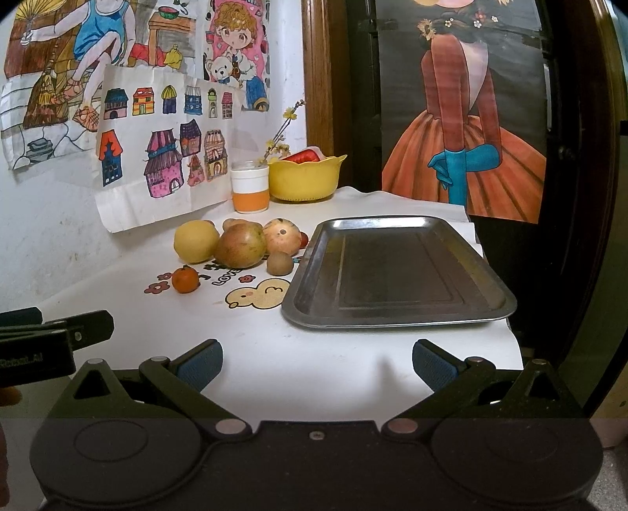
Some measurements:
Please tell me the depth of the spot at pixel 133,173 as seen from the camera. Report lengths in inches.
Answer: 14.5 inches.
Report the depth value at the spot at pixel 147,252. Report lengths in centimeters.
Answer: 40.4 centimeters.
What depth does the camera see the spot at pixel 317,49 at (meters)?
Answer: 0.643 meters.
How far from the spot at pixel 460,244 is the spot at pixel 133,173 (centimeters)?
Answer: 47.8 centimeters.
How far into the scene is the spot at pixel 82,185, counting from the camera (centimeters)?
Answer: 29.2 centimeters.
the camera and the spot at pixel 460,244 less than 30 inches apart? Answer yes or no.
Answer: Yes.
